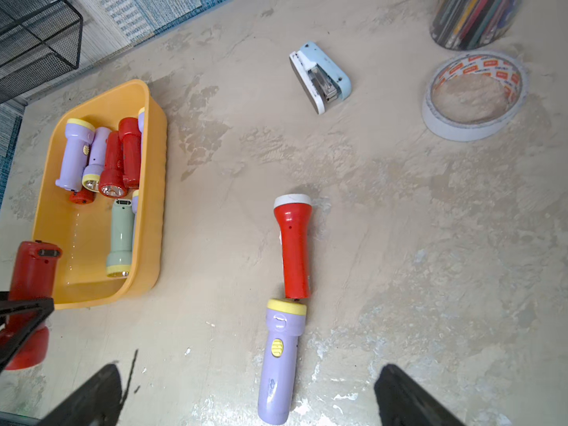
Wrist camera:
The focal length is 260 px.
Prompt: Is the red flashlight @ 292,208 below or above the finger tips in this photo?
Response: The red flashlight @ 292,208 appears above the finger tips in the photo.

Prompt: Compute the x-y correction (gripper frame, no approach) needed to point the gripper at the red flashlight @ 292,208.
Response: The in-plane displacement from the gripper axis to the red flashlight @ 292,208 amounts to 48 mm right and 29 mm down.

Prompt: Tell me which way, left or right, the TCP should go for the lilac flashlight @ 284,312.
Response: I'm going with right.

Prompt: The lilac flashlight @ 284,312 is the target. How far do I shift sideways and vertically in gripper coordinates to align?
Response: To center the lilac flashlight @ 284,312 on the tool axis, the gripper moves 36 mm right and 116 mm down.

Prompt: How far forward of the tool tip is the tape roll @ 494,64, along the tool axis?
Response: 282 mm from the fingertips.

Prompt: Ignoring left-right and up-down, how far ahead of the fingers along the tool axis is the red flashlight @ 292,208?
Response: Roughly 233 mm.

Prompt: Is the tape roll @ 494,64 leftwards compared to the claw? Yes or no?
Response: no

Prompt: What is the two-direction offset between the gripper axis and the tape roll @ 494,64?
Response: The sideways and vertical offset from the gripper's axis to the tape roll @ 494,64 is 270 mm right and 113 mm up.

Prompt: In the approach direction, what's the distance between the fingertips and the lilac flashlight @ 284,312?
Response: Close to 163 mm.

